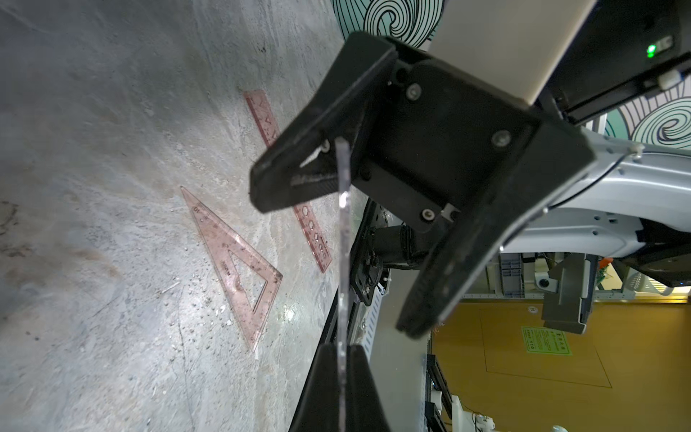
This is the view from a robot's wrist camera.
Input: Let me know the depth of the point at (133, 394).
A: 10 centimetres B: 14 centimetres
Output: B
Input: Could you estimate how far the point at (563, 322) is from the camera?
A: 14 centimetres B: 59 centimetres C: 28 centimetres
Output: B
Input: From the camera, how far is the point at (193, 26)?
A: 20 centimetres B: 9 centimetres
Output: A
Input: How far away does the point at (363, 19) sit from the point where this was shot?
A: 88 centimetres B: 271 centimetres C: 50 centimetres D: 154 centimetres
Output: C
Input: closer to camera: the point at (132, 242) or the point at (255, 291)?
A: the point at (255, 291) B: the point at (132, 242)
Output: B
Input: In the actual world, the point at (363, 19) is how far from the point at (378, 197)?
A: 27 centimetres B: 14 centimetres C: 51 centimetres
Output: C
